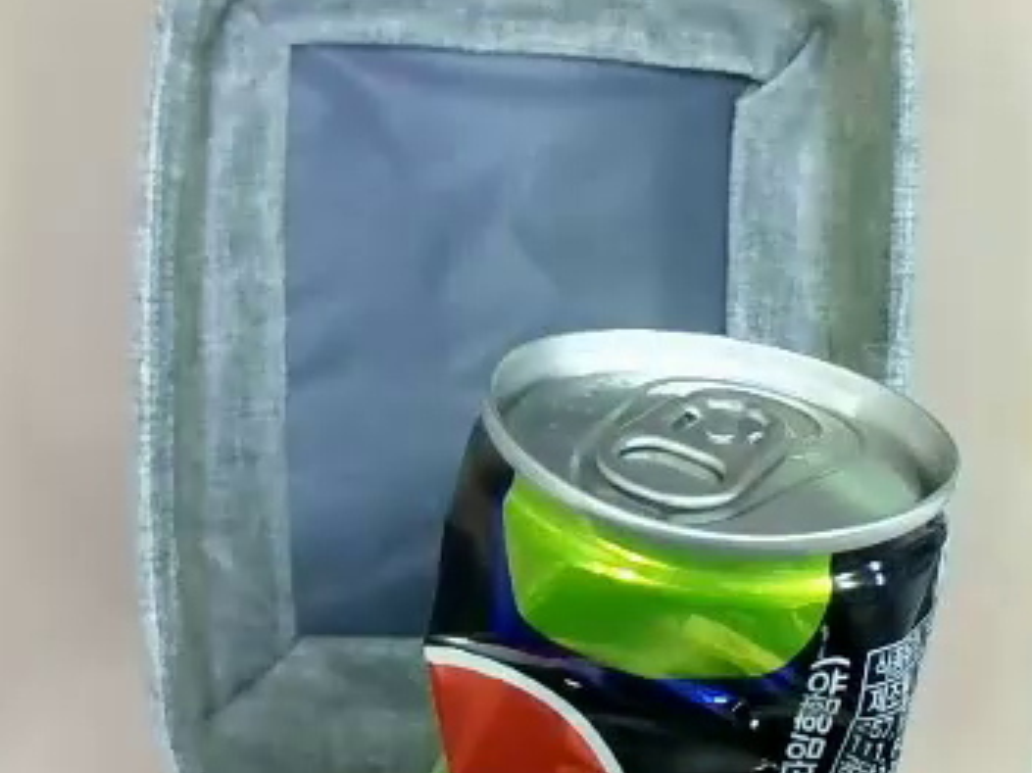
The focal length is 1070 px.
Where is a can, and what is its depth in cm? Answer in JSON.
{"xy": [686, 598], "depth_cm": 9.5}
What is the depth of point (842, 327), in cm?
34.9
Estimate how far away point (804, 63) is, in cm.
33.9
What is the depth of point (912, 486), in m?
0.11
